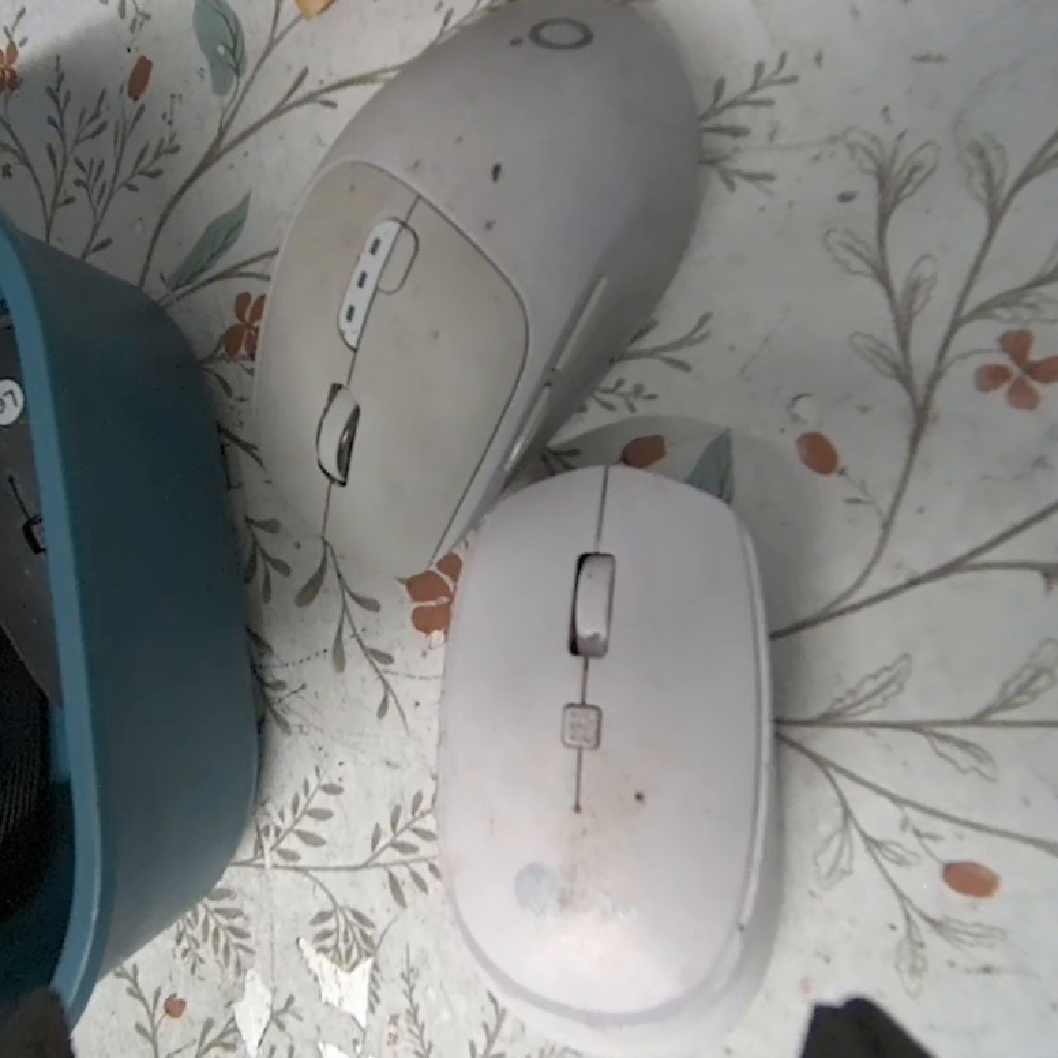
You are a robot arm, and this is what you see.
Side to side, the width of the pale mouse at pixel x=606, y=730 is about 6cm.
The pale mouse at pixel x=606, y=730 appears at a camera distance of 15cm.
